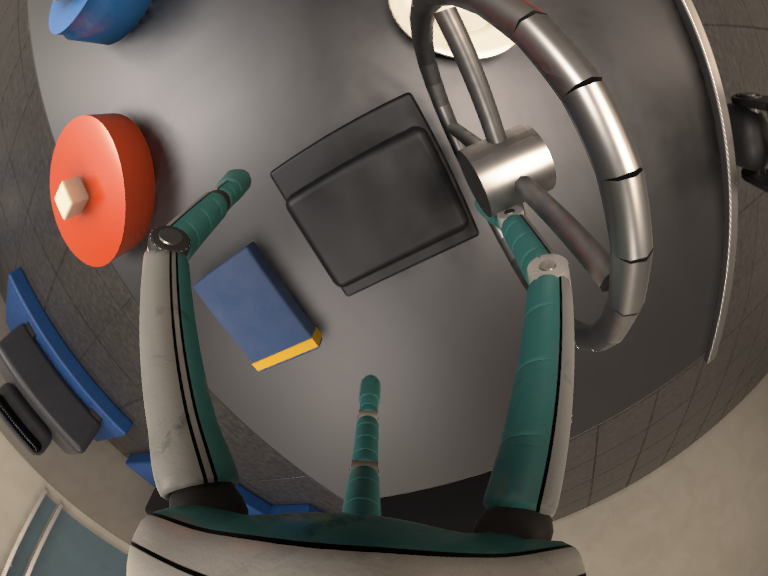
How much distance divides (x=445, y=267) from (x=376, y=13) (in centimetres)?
24.6

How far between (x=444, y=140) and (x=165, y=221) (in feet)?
0.990

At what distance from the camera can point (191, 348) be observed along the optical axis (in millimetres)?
56

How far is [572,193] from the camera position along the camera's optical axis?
243 mm

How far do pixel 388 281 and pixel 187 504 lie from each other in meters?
0.266

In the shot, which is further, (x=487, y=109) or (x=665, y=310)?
(x=665, y=310)

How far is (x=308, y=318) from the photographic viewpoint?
0.315 m

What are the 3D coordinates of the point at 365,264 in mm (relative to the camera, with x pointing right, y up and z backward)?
(-13, 16, -210)

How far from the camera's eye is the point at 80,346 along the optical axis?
157.0 cm

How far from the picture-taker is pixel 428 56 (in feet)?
0.439

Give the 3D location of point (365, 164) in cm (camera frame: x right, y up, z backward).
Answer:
(-1.2, 7.8, -17.8)

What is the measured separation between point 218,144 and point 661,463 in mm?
5057

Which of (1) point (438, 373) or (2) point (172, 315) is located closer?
(2) point (172, 315)

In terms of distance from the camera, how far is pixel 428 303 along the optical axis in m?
0.302

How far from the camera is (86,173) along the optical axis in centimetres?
19.2

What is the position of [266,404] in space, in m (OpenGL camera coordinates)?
(-0.169, -0.167, -0.386)

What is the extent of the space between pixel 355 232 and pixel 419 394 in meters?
0.246

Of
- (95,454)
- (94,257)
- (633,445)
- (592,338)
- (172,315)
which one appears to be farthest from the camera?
(95,454)

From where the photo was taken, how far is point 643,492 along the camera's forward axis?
2234 mm

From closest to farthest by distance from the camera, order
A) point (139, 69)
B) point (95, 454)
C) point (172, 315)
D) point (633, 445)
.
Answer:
point (172, 315) < point (139, 69) < point (633, 445) < point (95, 454)

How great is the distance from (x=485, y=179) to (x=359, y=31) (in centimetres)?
19.5

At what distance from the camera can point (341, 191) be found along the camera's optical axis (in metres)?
0.187

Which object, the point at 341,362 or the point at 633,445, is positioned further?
the point at 633,445
